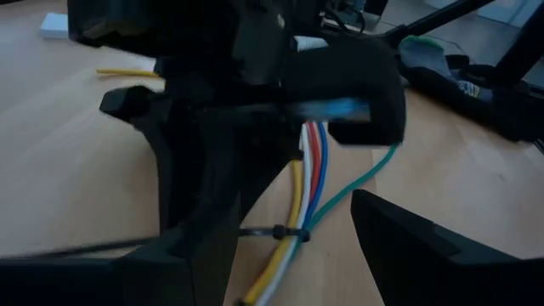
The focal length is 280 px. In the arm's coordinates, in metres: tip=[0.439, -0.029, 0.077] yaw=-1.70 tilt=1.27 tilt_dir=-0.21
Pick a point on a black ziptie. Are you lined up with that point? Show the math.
Black ziptie: at (276, 231)
Where the gripper would land, going straight down: (261, 286)
Offset right in the picture ≈ 0.008 m
Offset up in the picture ≈ 0.036 m
Picture right, in the arm's axes = (cos(yaw), sin(yaw)) = (cos(-1.70), sin(-1.70)) = (-0.129, -0.992)
Picture up, in the arm's axes = (-sin(yaw), cos(yaw)) = (0.992, -0.129)
Move = offset right * picture right + offset up * picture up = 0.008 * (-0.129, -0.992) + 0.036 * (0.992, -0.129) = (0.035, -0.013) m
New position = tip + move = (0.439, -0.029) + (0.035, -0.013) = (0.474, -0.042) m
Length of the move = sqrt(0.035^2 + (-0.013)^2) = 0.037 m
Lined up (within 0.02 m)? 0.037 >= 0.02, so no
